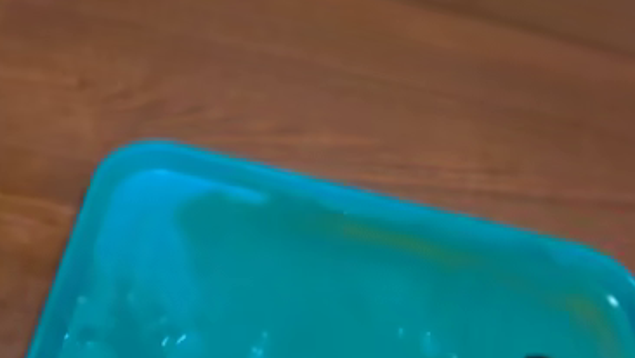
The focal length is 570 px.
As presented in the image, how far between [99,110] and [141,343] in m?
0.188

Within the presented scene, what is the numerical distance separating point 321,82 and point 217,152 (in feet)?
0.469

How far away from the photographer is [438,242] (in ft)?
1.418

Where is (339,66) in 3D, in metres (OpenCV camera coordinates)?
(0.019, -0.106, 0.545)

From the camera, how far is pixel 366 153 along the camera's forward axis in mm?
477

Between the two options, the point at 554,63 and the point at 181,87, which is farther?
the point at 554,63

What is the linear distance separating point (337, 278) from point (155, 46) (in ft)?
0.840

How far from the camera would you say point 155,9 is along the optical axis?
50.9cm

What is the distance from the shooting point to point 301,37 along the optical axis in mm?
556

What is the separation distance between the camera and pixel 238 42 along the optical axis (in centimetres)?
51.9

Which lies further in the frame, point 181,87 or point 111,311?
point 181,87

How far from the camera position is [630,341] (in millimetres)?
435

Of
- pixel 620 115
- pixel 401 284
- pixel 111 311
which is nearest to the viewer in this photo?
pixel 111 311

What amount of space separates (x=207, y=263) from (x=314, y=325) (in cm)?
7.7

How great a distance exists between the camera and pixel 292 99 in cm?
48.9

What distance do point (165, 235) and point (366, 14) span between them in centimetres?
37.7

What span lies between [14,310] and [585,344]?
1.230 feet

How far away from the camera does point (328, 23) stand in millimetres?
587

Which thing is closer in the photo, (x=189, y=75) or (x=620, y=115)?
(x=189, y=75)

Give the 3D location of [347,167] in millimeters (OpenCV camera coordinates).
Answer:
(22, -9, 458)

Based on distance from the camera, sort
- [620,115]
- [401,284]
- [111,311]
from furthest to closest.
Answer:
[620,115] → [401,284] → [111,311]

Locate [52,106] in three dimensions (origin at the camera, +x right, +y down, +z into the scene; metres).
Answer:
(-0.195, -0.053, 0.393)

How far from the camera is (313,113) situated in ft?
1.601
